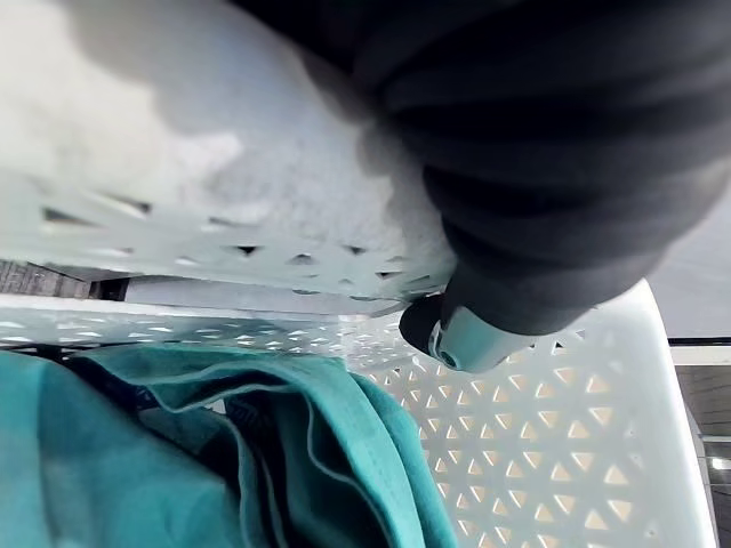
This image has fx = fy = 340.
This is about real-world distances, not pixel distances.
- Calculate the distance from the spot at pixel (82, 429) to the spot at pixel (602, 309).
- 212 mm
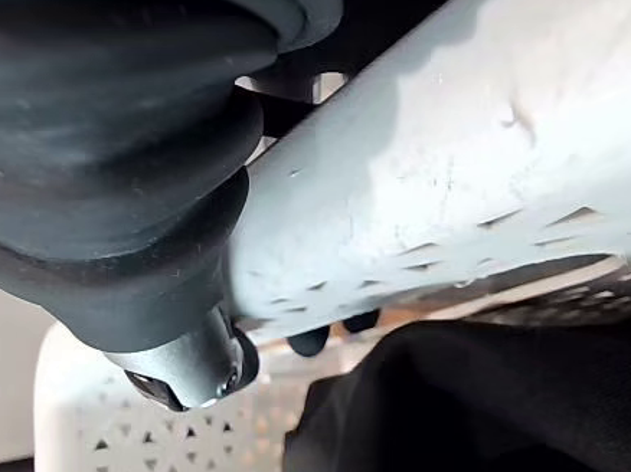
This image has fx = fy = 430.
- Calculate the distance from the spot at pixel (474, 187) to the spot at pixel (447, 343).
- 59 mm
